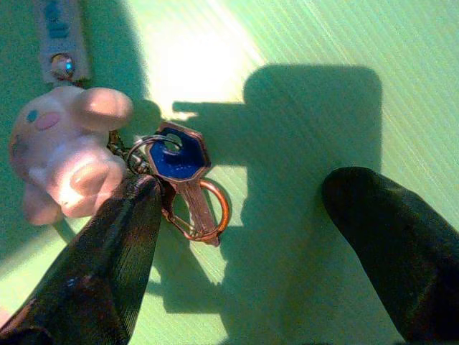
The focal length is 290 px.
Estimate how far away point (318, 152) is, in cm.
10.2
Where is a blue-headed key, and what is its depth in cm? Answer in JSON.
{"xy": [178, 160], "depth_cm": 10.0}
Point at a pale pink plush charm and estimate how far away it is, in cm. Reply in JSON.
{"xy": [62, 148], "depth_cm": 7.8}
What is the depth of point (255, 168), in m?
0.106
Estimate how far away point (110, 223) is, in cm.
6.9
